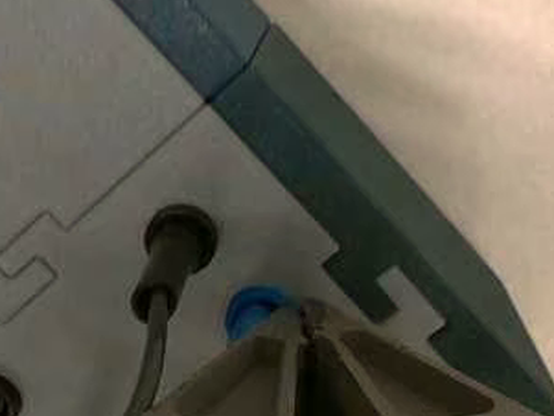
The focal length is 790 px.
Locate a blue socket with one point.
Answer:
(256,304)

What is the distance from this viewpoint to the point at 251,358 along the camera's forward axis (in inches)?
4.18

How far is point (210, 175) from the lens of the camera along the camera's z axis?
139 millimetres

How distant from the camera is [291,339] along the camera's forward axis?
0.116 m

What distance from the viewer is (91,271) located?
0.474ft

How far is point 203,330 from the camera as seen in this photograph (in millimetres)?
147

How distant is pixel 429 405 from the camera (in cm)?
9.5

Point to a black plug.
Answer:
(175, 243)

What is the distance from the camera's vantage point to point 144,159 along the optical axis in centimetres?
13.9

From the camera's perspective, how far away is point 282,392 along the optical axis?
9.7cm
